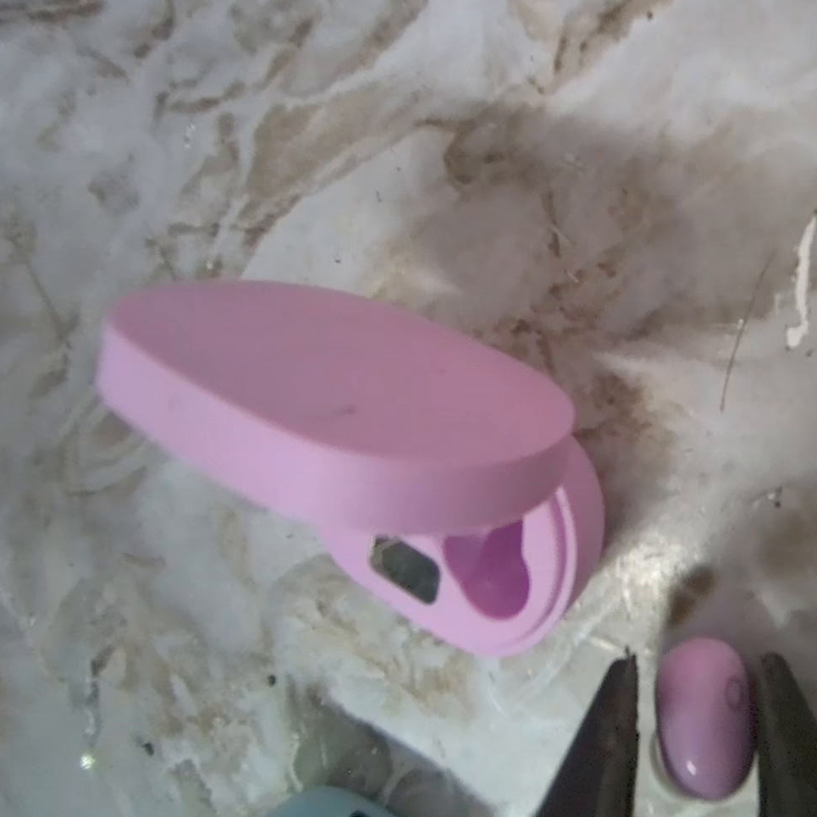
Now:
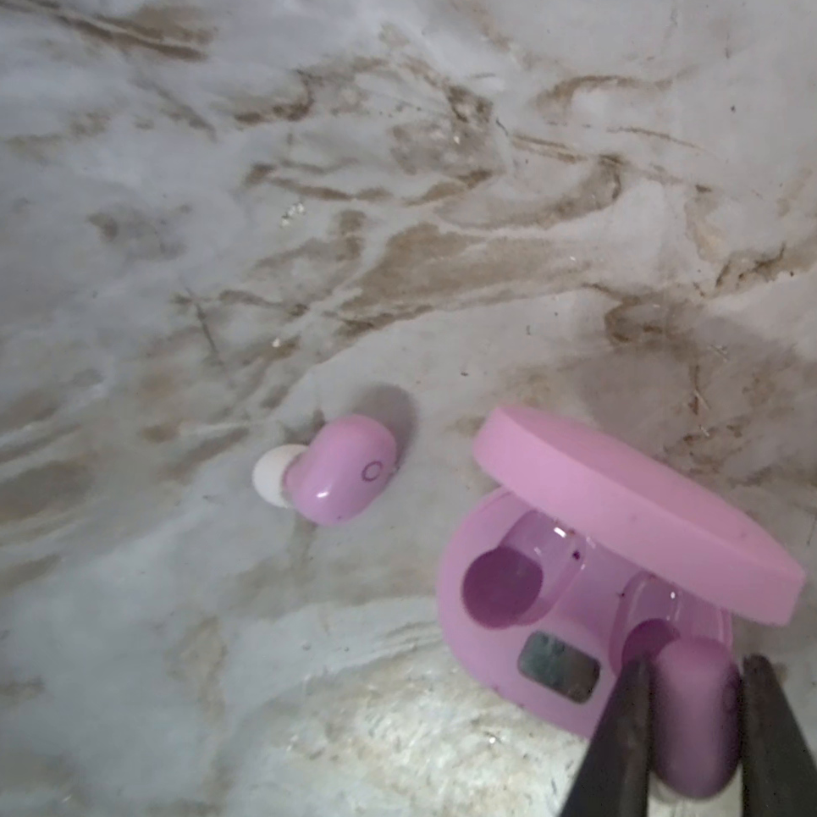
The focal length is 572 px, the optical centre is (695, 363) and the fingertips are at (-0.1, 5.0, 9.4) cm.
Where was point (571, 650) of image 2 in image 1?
[411, 551]
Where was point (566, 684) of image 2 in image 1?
[412, 583]
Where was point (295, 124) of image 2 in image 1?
[169, 42]
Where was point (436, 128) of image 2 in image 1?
out of view
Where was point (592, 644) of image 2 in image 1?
[431, 547]
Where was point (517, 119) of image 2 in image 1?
out of view
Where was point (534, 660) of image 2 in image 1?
[383, 558]
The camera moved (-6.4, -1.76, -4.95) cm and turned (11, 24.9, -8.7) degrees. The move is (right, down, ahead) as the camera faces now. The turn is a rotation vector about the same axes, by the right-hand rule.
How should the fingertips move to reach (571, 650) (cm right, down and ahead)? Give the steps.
Same point in image 1: (411, 551)
Lens distortion: small
Corrected for the turn = (411, 551) rotated by (-11, -24.9, 8.7) degrees = (-147, 713)
Disparity in x = -147 - 571 = -718 px
Pixels from centre = -147 - 695 = -842 px
Depth = (focal length * move right - pixels from centre * move ahead) / disparity = (572 * (-6.4) - (-842) * (-4.95)) / (-718) = (-3660.8 - 4167.9) / (-718) = -7828.7 / (-718) = 10.9 cm
Right of the camera: about -2.4 cm
Down from the camera: about 5.1 cm
Offset = (right, down, depth) - fingertips = (-2.4, 5.1, 10.9) - (-0.1, 5.0, 9.4) = (-2.3, 0.1, 1.5) cm
If I closed now, would that point be between the fingertips? maybe
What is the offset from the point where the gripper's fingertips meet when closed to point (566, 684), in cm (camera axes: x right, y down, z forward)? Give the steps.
Same point in image 1: (412, 583)
Lens distortion: small
Corrected for the turn = (412, 583) rotated by (-11, -24.9, 8.7) degrees = (-167, 771)
Disparity in x = -167 - 566 = -733 px
Pixels from centre = -167 - 695 = -862 px
Depth = (focal length * move right - pixels from centre * move ahead) / disparity = (572 * (-6.4) - (-862) * (-4.95)) / (-733) = (-3660.8 - 4266.9) / (-733) = -7927.7 / (-733) = 10.8 cm
Right of the camera: about -2.4 cm
Down from the camera: about 5.7 cm
Offset = (right, down, depth) - fingertips = (-2.4, 5.7, 10.8) - (-0.1, 5.0, 9.4) = (-2.3, 0.7, 1.4) cm
If I closed now, would that point be between the fingertips? maybe
